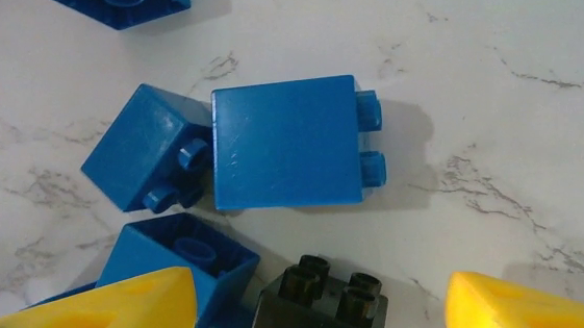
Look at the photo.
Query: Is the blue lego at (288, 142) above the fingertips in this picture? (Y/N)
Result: Y
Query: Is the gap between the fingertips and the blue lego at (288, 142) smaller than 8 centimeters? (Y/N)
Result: Y
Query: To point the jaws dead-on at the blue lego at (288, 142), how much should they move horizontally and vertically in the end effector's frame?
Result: left: 0.8 centimeters, then up: 2.7 centimeters
